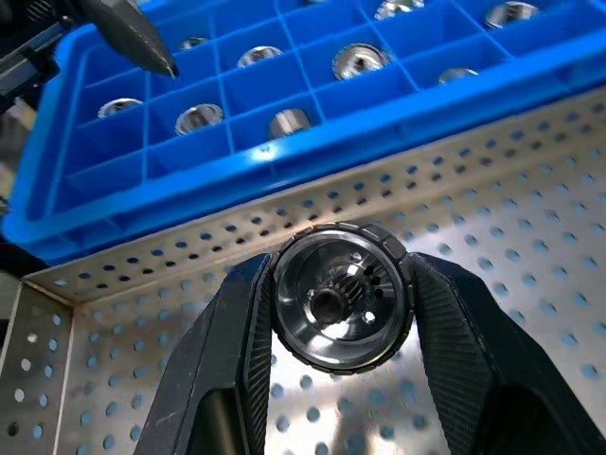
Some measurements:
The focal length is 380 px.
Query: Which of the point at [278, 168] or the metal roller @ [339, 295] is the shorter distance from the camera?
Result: metal roller @ [339, 295]
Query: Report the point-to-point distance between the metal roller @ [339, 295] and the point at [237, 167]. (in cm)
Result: 12.4
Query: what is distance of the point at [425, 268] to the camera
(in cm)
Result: 8.4
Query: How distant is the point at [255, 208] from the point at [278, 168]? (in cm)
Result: 2.5
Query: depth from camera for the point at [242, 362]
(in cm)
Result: 6.1
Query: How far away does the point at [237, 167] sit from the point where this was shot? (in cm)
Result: 19.5
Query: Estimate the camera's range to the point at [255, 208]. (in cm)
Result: 20.6
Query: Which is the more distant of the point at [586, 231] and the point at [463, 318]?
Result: point at [586, 231]
